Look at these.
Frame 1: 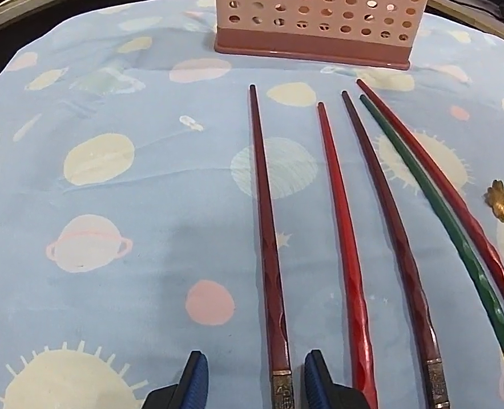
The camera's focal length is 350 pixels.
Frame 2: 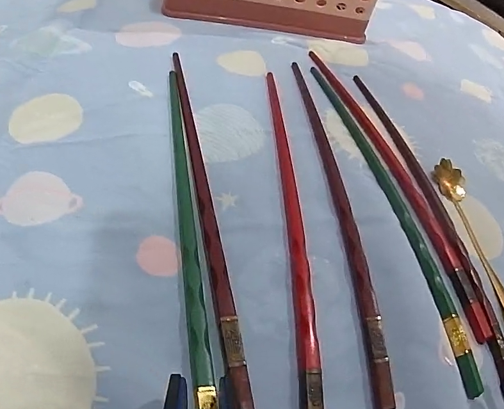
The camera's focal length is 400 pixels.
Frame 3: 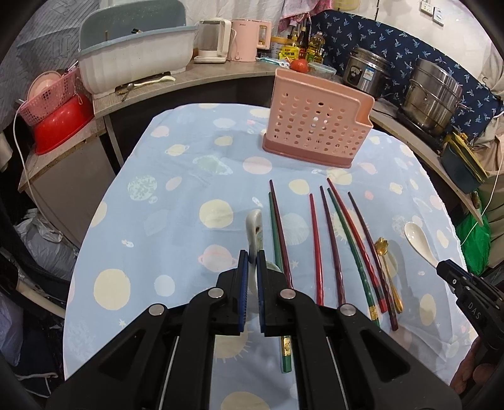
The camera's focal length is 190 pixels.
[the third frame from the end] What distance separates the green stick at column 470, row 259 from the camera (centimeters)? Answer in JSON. {"estimate_cm": 15}
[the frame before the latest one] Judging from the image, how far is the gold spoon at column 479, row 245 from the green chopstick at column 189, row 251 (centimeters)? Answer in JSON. {"estimate_cm": 17}
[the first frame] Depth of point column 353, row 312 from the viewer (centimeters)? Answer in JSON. {"estimate_cm": 13}
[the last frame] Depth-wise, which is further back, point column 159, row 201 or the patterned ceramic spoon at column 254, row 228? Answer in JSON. {"estimate": "point column 159, row 201"}
